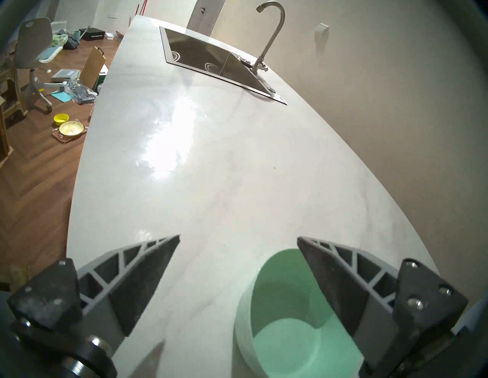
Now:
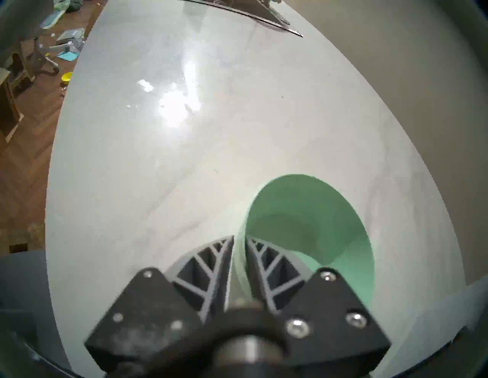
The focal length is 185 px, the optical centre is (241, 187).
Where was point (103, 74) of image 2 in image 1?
[115, 145]
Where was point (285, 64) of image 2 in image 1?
[273, 133]
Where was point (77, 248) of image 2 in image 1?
hidden
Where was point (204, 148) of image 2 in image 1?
[212, 221]
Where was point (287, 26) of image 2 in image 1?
[273, 94]
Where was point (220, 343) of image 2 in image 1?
on the gripper
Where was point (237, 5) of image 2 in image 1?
[228, 71]
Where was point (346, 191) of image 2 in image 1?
hidden
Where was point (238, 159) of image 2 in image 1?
[242, 230]
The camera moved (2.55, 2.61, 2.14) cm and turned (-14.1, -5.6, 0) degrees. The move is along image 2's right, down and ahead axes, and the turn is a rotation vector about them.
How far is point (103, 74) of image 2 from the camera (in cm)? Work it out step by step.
In image 1: (115, 145)
Lens distortion: too large to triangulate
Estimated depth ≈ 17.3 cm
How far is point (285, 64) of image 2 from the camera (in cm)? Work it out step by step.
In image 1: (273, 133)
Lens distortion: too large to triangulate
Estimated depth ≈ 36.0 cm
